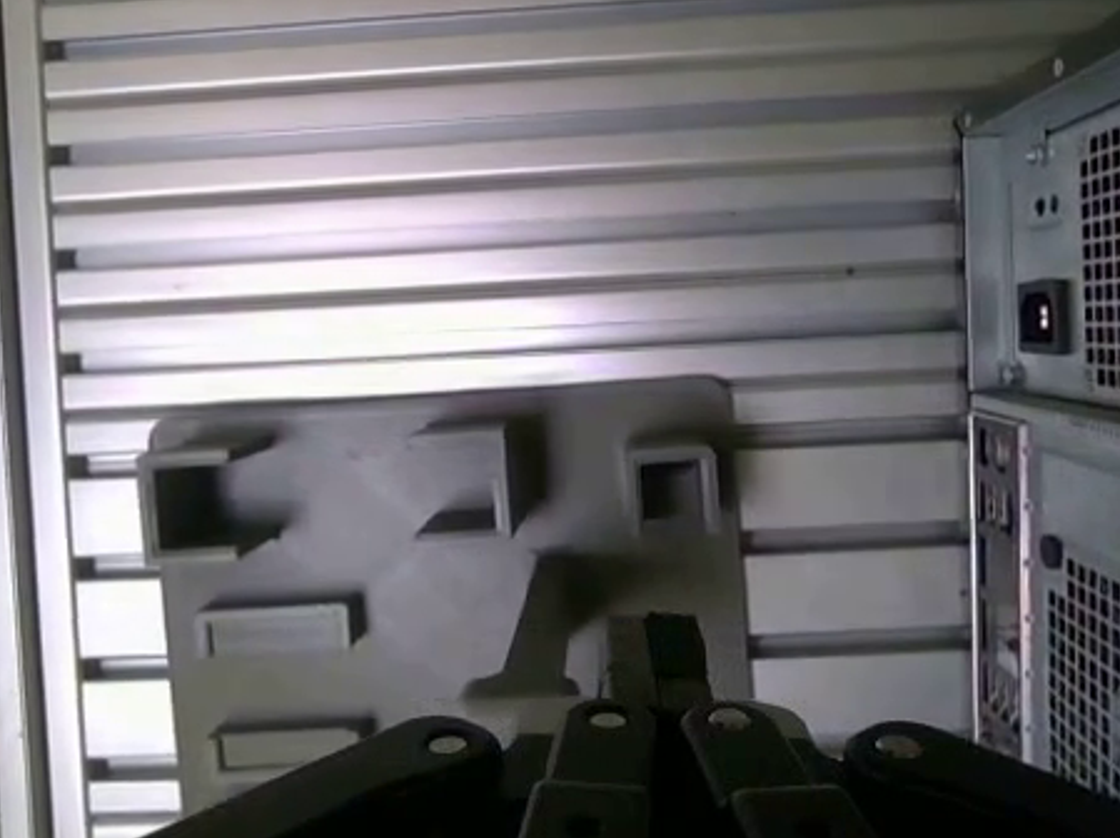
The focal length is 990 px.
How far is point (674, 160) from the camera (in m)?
0.36
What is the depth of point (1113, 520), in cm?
25.1
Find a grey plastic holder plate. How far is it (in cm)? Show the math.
Pixel: (380, 564)
Endpoints: (168, 614), (736, 533)
Apparent size = √((736 − 168)² + (614 − 533)²) = 574 px
Physical size ≈ 21.5 cm
Distance = focal length × physical size ÷ apparent size = 990 × 21.5 ÷ 574 = 37.1 cm
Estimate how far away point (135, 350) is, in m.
0.38
